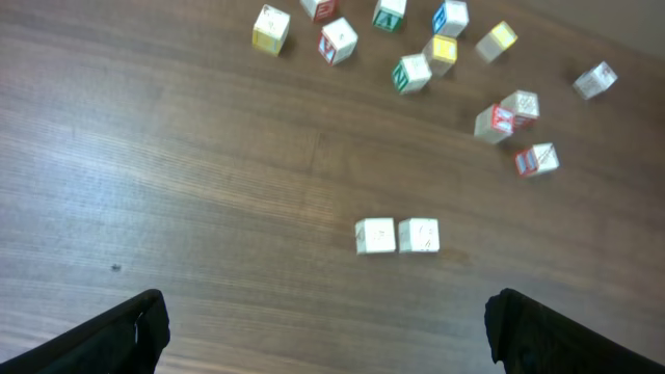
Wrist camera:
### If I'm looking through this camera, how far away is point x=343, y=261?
33.2 cm

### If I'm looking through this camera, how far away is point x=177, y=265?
29.6 cm

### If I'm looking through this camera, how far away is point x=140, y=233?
29.5 cm

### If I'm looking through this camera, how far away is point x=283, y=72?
36.8 cm

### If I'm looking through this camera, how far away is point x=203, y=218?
31.1 cm

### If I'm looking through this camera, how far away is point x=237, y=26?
36.9 cm

